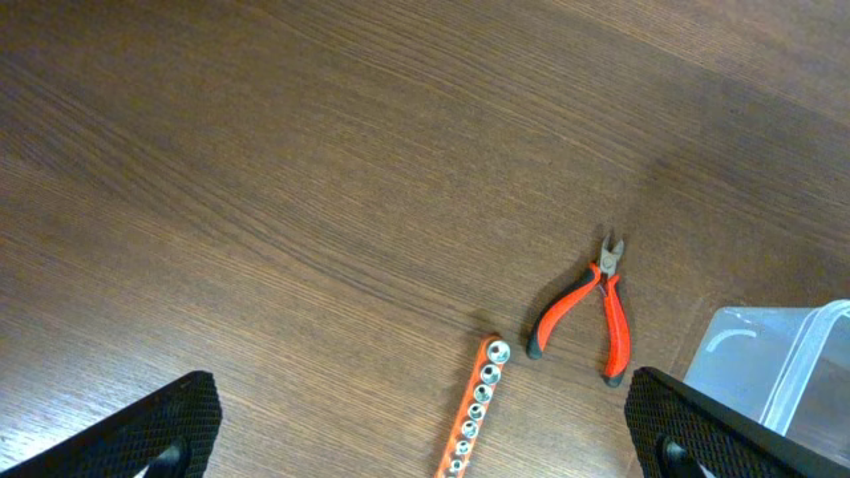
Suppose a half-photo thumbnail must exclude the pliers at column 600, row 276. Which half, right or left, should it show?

left

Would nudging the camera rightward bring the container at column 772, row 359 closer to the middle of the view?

yes

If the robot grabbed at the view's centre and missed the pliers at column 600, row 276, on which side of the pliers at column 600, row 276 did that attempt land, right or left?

left

